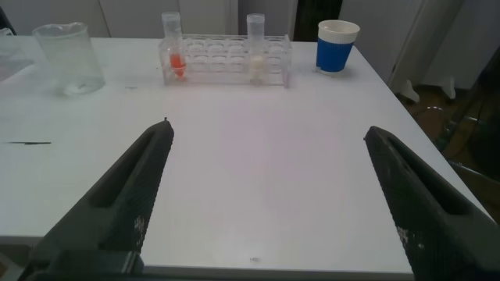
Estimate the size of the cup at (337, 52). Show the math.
Physical size ≈ 10.0 cm
Endpoints: (336, 72), (339, 20)
Size in the image = √((339 - 336)² + (72 - 20)²) = 52 px
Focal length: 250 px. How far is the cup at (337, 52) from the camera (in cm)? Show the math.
Distance = focal length · physical size / size in the image = 250 · 10.0 / 52 = 48.1 cm
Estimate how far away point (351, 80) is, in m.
0.509
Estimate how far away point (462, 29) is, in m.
1.558
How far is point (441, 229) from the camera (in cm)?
7.2
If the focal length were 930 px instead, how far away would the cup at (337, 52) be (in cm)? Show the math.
Distance = focal length · physical size / size in the image = 930 · 10.0 / 52 = 178.8 cm
